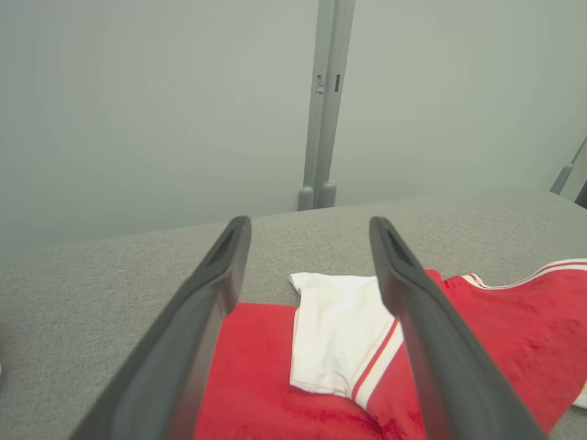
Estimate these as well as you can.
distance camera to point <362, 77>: 64.1 cm
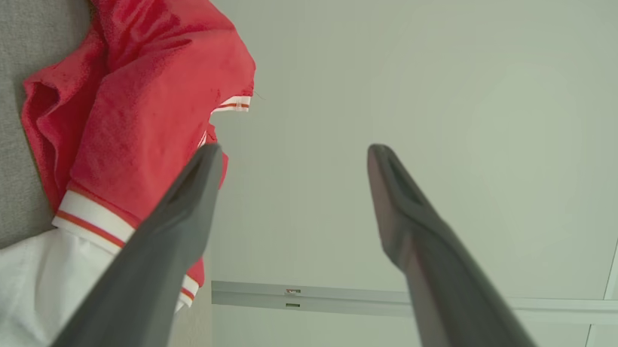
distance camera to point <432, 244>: 7.9 cm
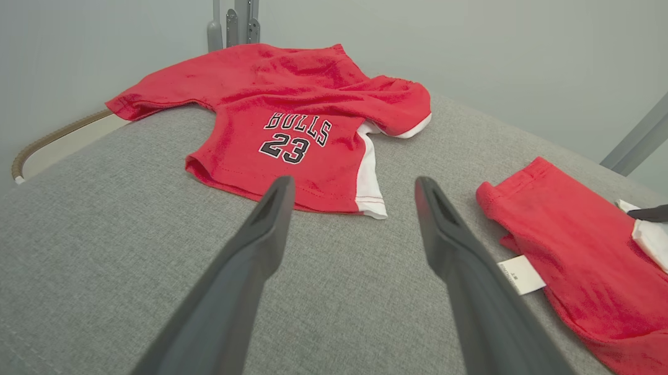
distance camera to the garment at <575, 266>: 20.6 cm
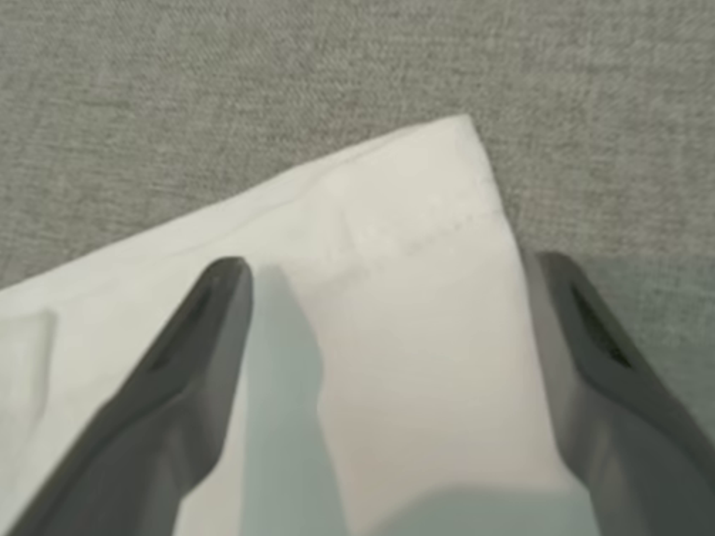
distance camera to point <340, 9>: 14.0 cm
